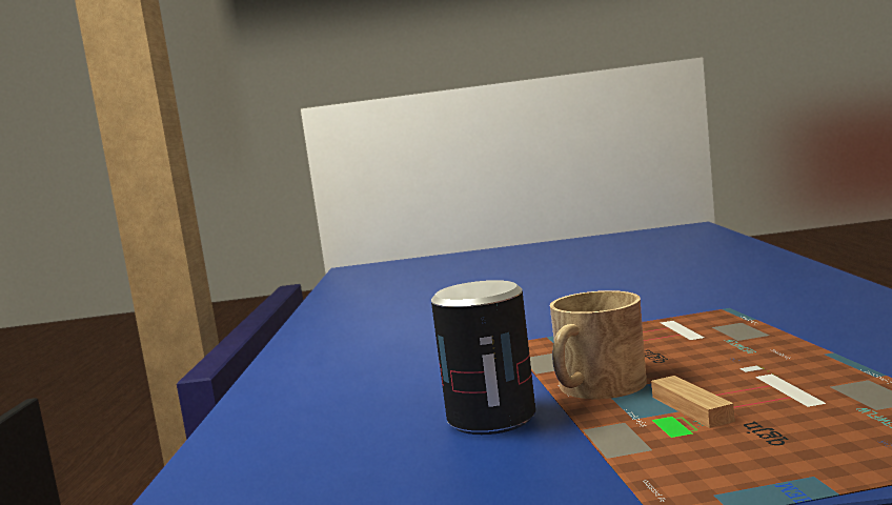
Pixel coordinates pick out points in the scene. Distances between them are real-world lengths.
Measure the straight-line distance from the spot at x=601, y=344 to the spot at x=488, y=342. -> 10.9 centimetres
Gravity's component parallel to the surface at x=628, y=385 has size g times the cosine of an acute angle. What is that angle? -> 1 degree
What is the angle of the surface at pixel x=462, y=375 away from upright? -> 0 degrees
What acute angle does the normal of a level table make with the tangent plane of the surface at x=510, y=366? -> 0 degrees
